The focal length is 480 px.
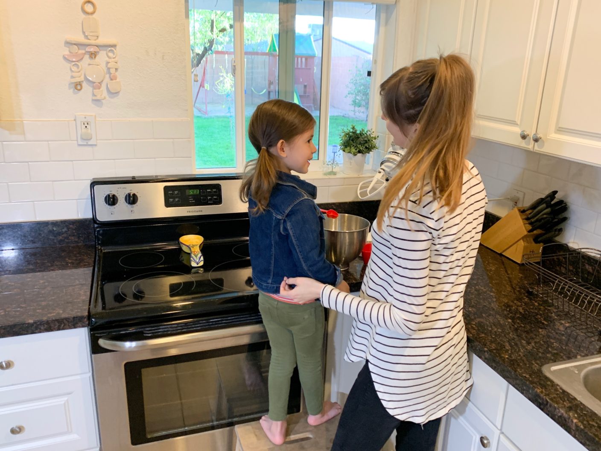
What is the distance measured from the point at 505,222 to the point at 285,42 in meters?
1.20

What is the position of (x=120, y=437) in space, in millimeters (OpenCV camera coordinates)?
(-560, 660, 1498)

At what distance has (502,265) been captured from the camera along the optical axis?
68.6 inches

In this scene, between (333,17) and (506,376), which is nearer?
(506,376)

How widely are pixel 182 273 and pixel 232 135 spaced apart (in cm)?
75

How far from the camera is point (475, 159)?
209 cm

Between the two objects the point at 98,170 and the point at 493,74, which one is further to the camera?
the point at 98,170

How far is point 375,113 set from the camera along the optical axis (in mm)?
2311

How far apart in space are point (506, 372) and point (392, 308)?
1.14 feet

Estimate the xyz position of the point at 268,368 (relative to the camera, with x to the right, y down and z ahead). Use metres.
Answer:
(-0.11, 0.48, 1.62)

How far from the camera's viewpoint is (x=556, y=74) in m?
1.31

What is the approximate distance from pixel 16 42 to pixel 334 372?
1593mm

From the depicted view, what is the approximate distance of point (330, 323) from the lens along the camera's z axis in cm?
164

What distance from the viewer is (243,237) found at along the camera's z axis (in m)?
1.97

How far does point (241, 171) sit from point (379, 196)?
2.11 ft

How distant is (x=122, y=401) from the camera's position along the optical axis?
4.78 ft

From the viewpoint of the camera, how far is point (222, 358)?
1.54m

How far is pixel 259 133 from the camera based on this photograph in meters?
1.32

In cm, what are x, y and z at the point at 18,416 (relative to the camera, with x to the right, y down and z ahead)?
(-84, 57, 143)

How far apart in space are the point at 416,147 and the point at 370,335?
497 mm

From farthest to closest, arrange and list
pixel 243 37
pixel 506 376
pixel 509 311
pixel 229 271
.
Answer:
pixel 243 37, pixel 229 271, pixel 509 311, pixel 506 376

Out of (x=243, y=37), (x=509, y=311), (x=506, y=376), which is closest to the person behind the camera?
(x=506, y=376)

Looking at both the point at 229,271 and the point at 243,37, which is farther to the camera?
the point at 243,37
